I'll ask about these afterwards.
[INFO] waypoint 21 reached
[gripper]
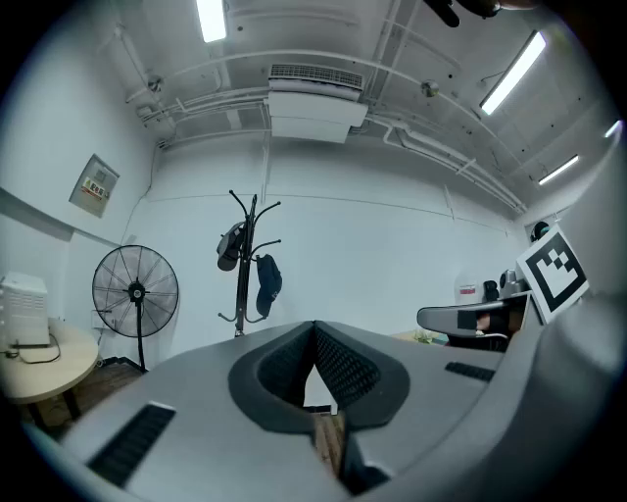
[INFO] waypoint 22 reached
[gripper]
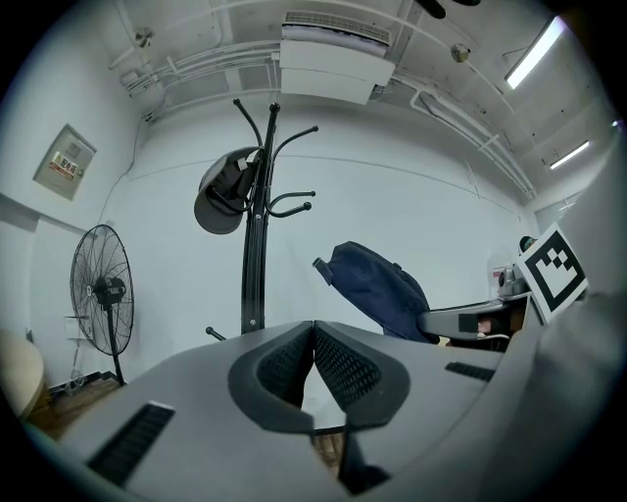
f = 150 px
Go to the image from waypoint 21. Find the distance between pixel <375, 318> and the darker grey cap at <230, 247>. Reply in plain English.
Roughly 137 cm.
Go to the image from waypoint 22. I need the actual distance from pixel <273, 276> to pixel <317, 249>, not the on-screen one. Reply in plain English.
I get 33 cm.
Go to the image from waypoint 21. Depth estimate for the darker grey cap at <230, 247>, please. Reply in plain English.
The darker grey cap at <230, 247> sits about 76 cm away.
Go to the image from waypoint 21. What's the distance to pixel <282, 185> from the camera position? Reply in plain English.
I'd estimate 159 cm.
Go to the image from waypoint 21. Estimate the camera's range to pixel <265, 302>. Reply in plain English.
Close to 67 cm.
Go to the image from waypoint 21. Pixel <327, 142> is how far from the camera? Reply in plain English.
Around 185 cm.
